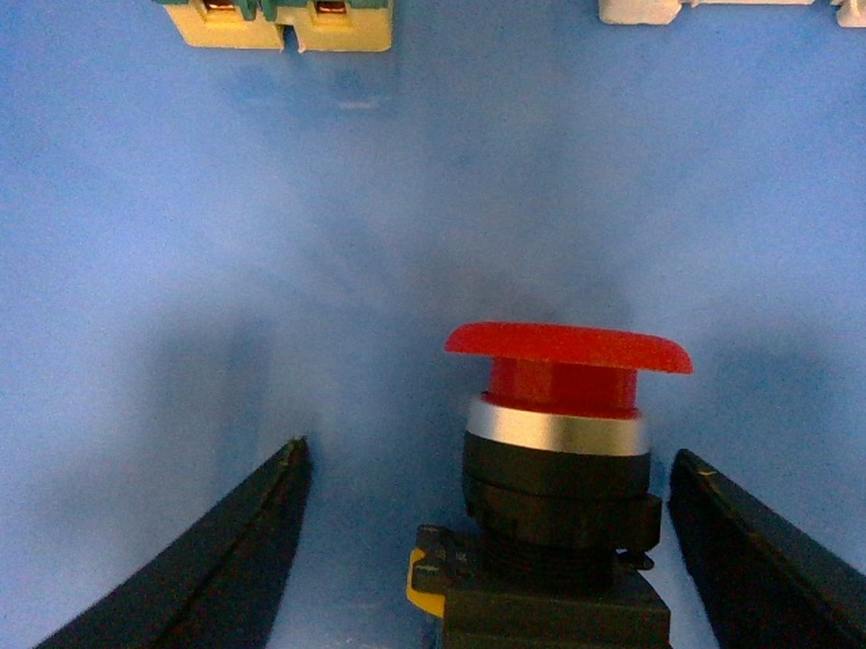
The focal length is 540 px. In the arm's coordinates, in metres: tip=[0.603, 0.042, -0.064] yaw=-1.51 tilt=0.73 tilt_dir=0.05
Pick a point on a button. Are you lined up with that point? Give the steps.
Button: at (568, 406)
Where the gripper would land if it went straight down: (479, 445)
Error right in the picture ≈ 0.011 m
Error up in the picture ≈ 0.006 m
Picture right, in the arm's axes = (cos(yaw), sin(yaw)) = (cos(-1.51), sin(-1.51)) = (0.061, -0.998)
Picture up, in the arm's axes = (-sin(yaw), cos(yaw)) = (0.998, 0.061)
Move = error right * picture right + error up * picture up = 0.011 * (0.061, -0.998) + 0.006 * (0.998, 0.061) = (0.007, -0.011) m
New position = tip + move = (0.603, 0.042) + (0.007, -0.011) = (0.610, 0.031) m
Distance to move = sqrt(0.007^2 + (-0.011)^2) = 0.013 m
Lined up (within 0.02 m)? 0.013 < 0.02, so yes
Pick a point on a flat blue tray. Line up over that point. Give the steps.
Flat blue tray: at (203, 244)
Where the gripper would land if it went straight down: (479, 445)
Error right in the picture ≈ -0.058 m
Error up in the picture ≈ 0.040 m
Picture right, in the arm's axes = (cos(yaw), sin(yaw)) = (cos(-1.51), sin(-1.51)) = (0.061, -0.998)
Picture up, in the arm's axes = (-sin(yaw), cos(yaw)) = (0.998, 0.061)
Move = error right * picture right + error up * picture up = -0.058 * (0.061, -0.998) + 0.040 * (0.998, 0.061) = (0.036, 0.060) m
New position = tip + move = (0.603, 0.042) + (0.036, 0.060) = (0.639, 0.102) m
Distance to move = sqrt(0.036^2 + 0.060^2) = 0.070 m
Lined up before the move (within 0.02 m)? 0.070 >= 0.02, so no
